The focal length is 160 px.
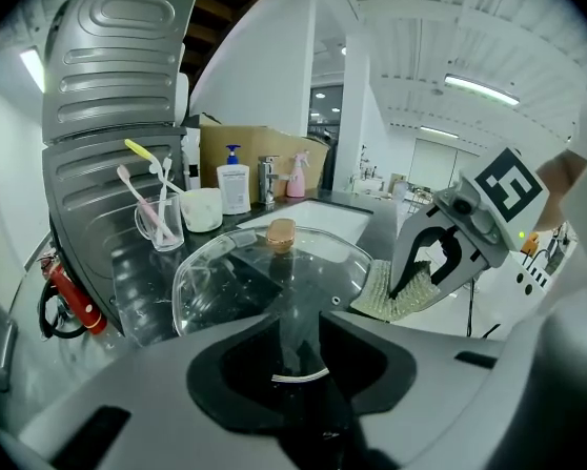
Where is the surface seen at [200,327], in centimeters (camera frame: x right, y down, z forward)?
(-9.8, 9.7, 13.9)

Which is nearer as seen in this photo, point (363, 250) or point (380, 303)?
point (380, 303)

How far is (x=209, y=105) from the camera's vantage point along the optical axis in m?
1.399

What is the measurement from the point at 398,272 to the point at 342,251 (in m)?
0.150

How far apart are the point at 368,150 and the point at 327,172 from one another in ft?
12.964

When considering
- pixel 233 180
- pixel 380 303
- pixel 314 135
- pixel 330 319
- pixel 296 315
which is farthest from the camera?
pixel 314 135

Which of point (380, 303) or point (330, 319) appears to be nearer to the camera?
point (330, 319)

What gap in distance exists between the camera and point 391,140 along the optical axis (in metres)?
4.349

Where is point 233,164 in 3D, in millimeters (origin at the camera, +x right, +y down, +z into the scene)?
(-174, -203, 420)

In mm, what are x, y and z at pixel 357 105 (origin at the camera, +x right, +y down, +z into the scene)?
(695, -1431, 1399)

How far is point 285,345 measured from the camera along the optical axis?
0.134m

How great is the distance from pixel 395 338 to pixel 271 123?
4.706 feet

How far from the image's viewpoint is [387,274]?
0.176 m

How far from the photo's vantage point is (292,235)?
19.9 centimetres

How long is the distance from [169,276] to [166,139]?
1.826 feet

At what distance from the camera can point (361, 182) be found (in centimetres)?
149.4

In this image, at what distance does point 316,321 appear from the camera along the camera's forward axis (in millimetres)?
162

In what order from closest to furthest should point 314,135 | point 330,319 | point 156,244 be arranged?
1. point 330,319
2. point 156,244
3. point 314,135

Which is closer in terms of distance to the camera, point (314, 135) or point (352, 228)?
point (352, 228)

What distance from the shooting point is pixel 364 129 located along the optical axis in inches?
62.20

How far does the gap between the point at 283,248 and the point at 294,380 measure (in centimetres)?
13.9

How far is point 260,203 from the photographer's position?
595 mm

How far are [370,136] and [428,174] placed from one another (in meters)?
2.292
